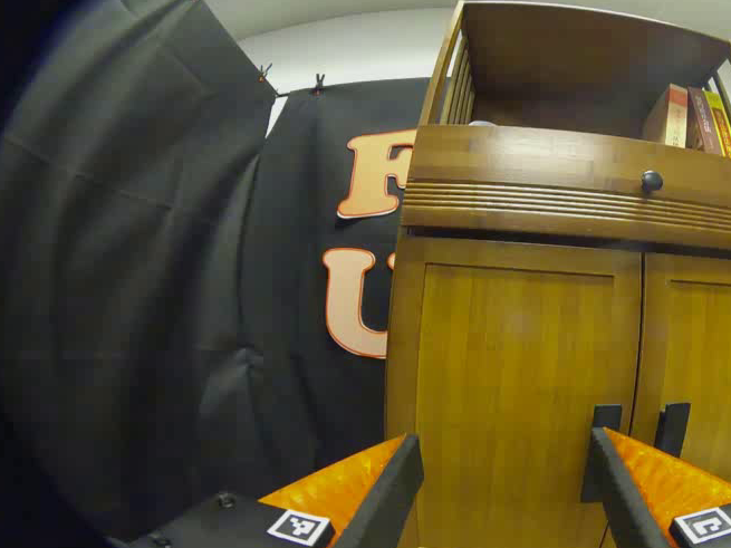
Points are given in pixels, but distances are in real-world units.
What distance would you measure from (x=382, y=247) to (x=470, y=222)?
1.864ft

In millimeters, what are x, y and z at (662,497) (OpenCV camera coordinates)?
(79, 80, 59)

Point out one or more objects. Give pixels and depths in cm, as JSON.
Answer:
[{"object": "wooden shoe cabinet", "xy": [605, 203], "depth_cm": 32.3}, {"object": "round knob", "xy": [651, 182], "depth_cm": 28.8}]

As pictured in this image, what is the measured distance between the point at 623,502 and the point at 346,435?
100.0 centimetres

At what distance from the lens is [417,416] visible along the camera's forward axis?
37.7cm

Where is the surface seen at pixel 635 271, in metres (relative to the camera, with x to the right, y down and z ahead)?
(0.292, -0.004, 0.309)

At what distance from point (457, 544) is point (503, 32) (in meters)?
1.024

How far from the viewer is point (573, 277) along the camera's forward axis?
0.336 meters

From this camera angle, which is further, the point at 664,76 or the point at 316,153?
the point at 316,153

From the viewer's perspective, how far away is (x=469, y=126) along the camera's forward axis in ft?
1.313

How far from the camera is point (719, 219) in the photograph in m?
0.262

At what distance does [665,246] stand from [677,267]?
0.110 ft

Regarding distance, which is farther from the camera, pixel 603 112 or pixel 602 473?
pixel 603 112

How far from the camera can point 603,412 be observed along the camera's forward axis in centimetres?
27.8

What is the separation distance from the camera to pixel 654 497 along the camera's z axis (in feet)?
0.199

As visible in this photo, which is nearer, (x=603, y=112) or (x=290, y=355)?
(x=603, y=112)

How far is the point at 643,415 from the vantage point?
0.925 ft

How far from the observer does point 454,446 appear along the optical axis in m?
0.358
